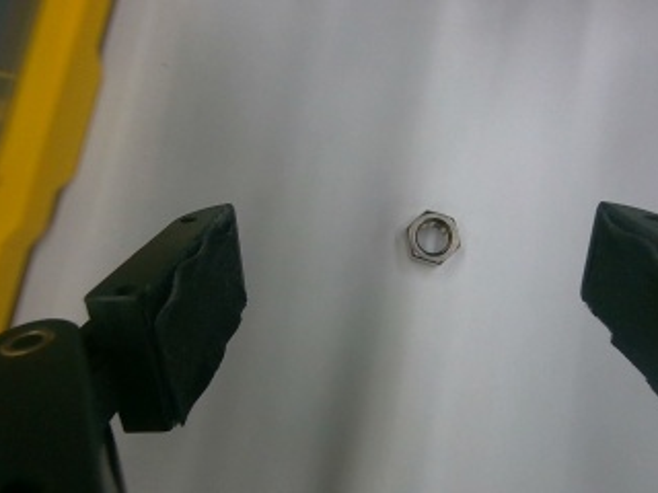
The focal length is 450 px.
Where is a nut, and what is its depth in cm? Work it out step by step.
Position in the image: (432, 222)
Edge pixels: (433, 212), (433, 263)
Apparent span = 263 - 212 = 51 px
Actual span ~ 2.2 cm
Distance from the camera = focal length * actual span / apparent span = 450 * 2.2 / 51 = 19.4 cm
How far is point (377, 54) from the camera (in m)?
0.207
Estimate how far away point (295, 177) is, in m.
0.198
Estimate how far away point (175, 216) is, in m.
0.194
